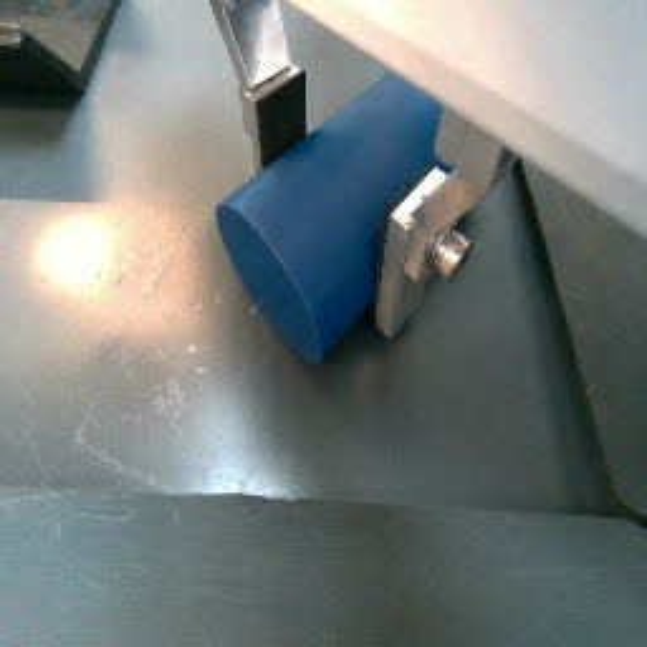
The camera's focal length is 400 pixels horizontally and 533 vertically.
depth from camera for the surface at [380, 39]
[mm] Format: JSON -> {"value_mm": 75}
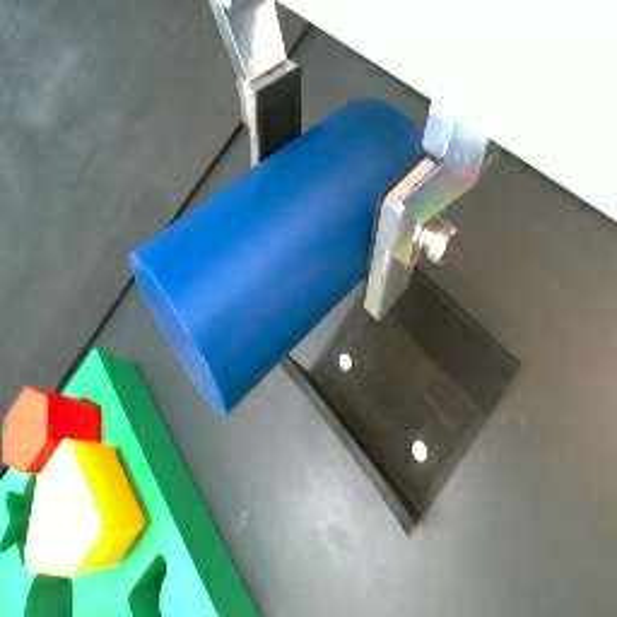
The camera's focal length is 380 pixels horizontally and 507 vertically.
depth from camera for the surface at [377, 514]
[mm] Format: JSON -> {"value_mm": 283}
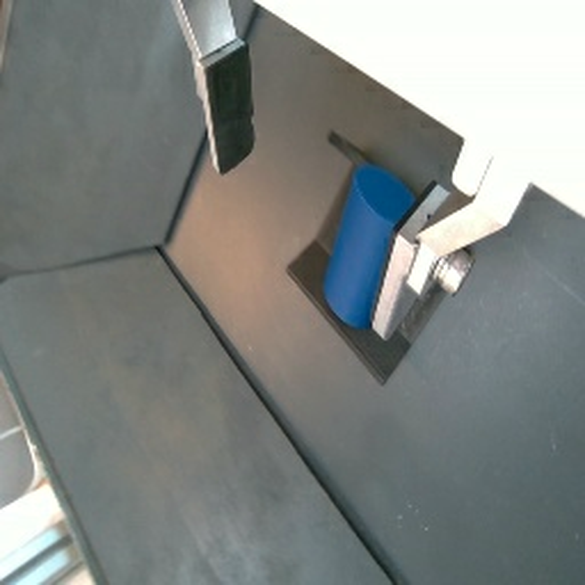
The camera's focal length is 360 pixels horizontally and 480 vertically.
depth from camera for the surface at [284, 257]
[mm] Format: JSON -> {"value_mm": 385}
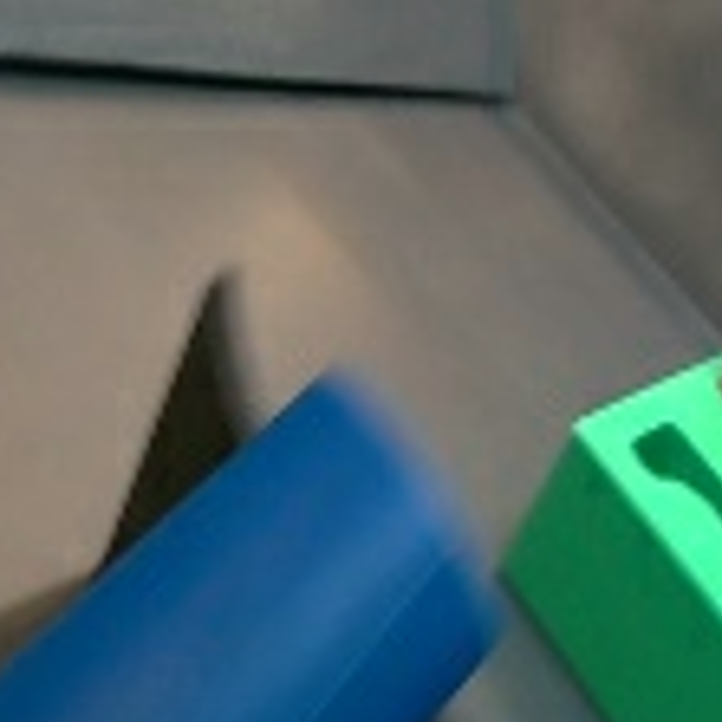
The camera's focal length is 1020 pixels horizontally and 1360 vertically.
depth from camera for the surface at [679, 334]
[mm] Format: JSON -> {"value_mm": 546}
